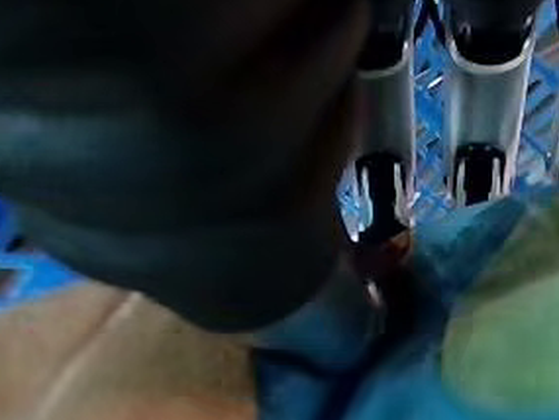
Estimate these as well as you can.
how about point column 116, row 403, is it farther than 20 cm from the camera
No.
